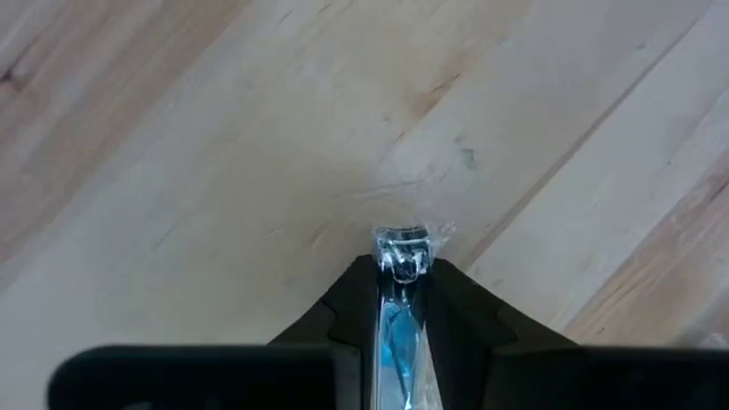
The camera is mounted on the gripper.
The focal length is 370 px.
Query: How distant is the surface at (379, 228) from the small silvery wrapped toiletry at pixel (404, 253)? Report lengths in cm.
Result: 0.9 cm.
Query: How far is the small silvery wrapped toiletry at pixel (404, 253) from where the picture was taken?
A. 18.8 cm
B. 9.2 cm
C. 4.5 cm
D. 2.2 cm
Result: B
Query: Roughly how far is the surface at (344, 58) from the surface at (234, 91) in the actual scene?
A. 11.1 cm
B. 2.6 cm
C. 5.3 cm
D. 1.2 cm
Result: B
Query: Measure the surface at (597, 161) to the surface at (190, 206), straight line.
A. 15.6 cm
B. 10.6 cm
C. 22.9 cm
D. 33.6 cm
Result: B
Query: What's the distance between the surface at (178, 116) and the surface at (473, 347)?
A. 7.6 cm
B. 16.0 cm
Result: A
